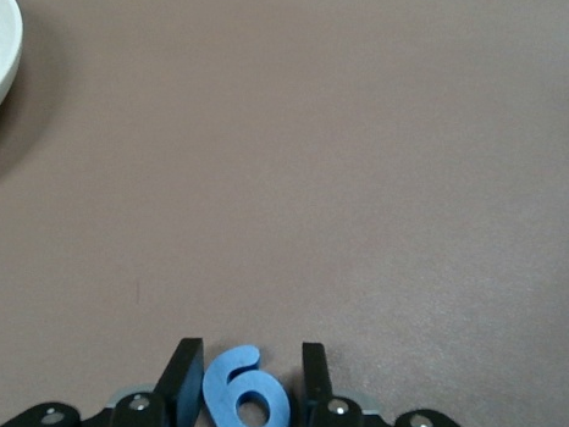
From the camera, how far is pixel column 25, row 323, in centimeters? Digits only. 17.0
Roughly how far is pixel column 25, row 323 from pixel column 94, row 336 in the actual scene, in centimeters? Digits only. 2.6
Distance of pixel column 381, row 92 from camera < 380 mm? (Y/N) Y
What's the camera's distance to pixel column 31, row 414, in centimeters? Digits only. 11.0
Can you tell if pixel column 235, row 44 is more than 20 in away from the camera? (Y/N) N
